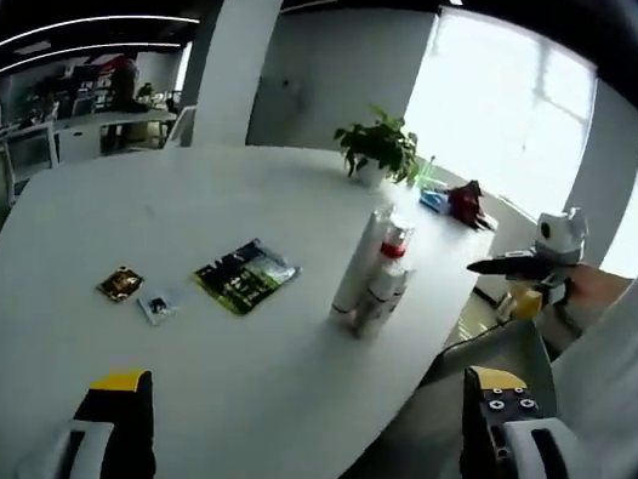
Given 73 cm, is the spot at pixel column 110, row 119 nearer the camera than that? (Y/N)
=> N
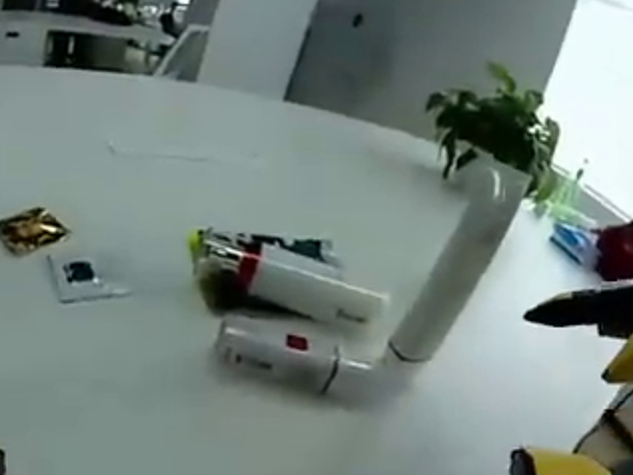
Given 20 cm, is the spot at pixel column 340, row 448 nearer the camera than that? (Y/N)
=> N
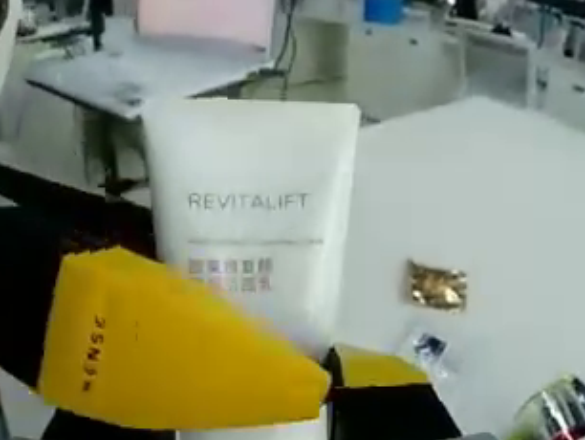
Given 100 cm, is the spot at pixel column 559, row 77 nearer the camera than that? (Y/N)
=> N
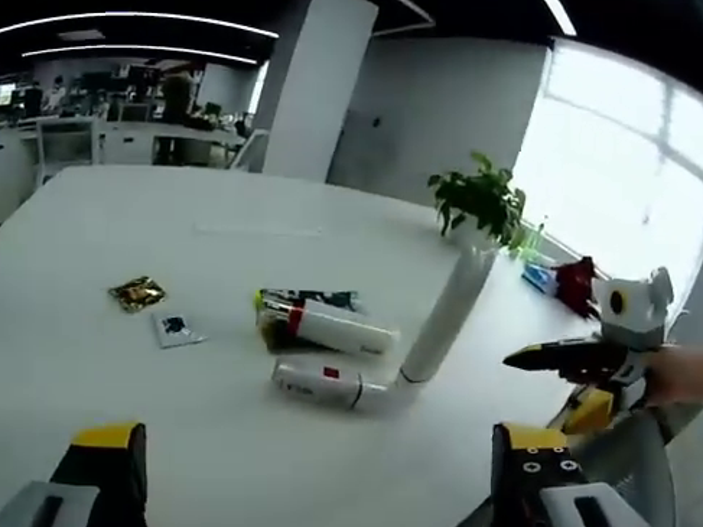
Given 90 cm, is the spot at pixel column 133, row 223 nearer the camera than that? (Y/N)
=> Y
